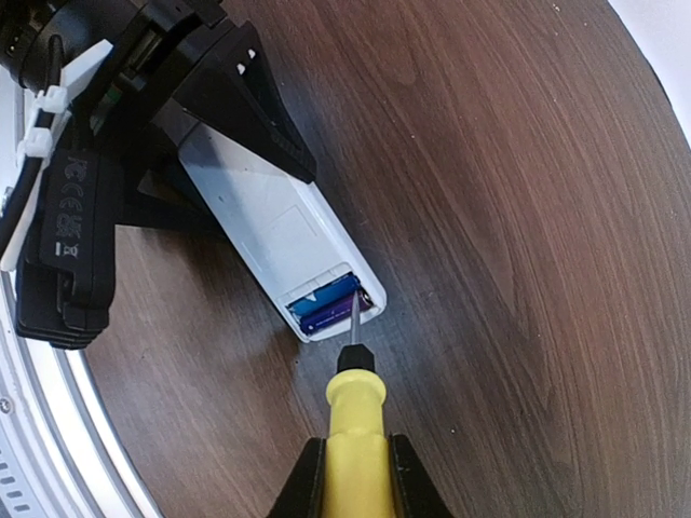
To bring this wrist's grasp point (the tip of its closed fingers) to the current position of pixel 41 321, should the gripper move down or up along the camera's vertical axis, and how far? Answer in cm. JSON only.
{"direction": "up", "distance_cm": 3.9}

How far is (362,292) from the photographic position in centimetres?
17.8

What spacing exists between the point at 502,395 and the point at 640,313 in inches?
7.16

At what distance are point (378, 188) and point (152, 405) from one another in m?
0.191

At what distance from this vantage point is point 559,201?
0.858 ft

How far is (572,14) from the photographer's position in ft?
1.057

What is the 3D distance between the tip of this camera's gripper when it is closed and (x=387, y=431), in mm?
128

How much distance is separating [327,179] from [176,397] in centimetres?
15.9

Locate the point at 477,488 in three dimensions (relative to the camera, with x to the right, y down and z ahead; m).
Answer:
(0.090, 0.164, 0.213)

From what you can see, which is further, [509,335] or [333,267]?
[509,335]

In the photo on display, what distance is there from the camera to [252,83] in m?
0.147

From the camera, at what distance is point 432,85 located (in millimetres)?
250

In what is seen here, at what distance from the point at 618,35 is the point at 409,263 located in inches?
18.46

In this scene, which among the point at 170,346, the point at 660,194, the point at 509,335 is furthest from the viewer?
the point at 660,194

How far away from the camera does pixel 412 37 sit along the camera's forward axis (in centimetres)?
25.5

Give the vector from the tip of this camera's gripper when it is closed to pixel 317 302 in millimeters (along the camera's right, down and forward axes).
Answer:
(-18, -31, 95)

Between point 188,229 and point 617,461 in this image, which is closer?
point 188,229

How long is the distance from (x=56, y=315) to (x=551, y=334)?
0.285m

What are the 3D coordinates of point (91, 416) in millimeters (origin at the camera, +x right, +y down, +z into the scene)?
(-158, 97, 169)

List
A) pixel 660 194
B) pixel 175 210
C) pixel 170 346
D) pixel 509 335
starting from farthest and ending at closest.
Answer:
pixel 660 194
pixel 509 335
pixel 170 346
pixel 175 210

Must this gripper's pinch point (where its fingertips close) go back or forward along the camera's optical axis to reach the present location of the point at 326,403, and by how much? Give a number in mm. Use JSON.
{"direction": "forward", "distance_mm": 110}

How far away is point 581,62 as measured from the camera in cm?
30.5

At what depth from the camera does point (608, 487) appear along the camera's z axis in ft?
0.784

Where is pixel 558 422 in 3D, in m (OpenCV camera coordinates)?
(0.162, 0.129, 0.234)

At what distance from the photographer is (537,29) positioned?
0.969ft

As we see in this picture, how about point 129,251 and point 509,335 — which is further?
point 509,335

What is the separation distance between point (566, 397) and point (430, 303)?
0.145 m
